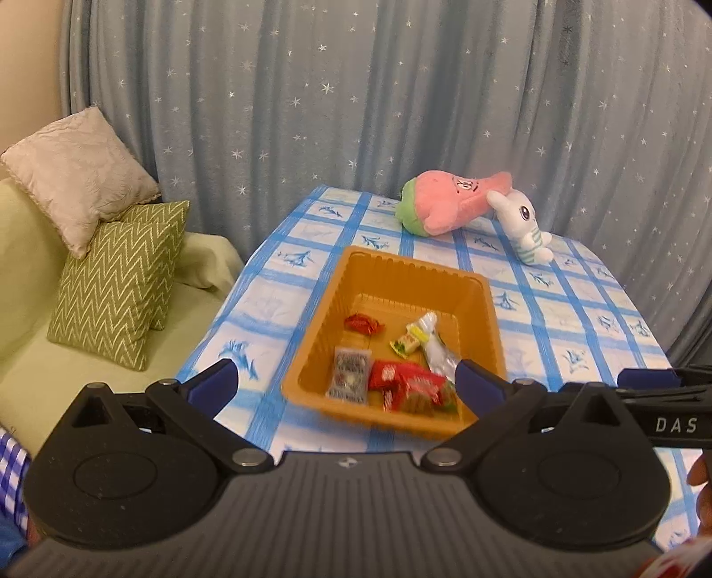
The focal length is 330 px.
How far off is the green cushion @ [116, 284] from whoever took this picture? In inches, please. About 26.8 inches
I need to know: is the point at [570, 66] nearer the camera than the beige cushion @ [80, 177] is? Yes
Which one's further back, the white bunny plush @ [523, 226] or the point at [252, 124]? The point at [252, 124]
